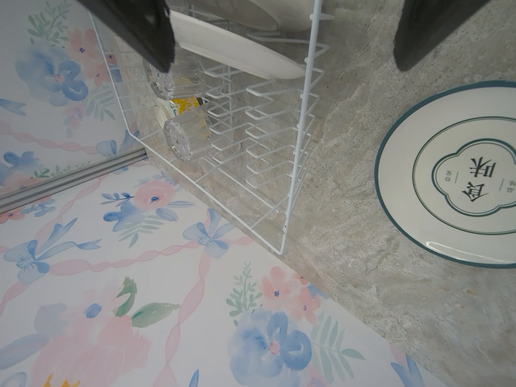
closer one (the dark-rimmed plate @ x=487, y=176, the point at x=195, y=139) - the dark-rimmed plate @ x=487, y=176
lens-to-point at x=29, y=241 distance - 66.1 cm
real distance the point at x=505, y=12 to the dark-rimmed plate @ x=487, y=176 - 13.0 cm
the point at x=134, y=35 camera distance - 7.6 cm
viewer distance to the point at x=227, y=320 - 47.7 cm
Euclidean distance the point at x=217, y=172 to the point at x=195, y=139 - 20.2 cm
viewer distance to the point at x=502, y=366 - 26.6 cm
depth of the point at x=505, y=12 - 15.1 cm
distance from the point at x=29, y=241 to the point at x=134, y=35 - 81.6 cm
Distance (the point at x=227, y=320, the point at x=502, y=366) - 43.7 cm
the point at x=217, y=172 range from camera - 58.2 cm
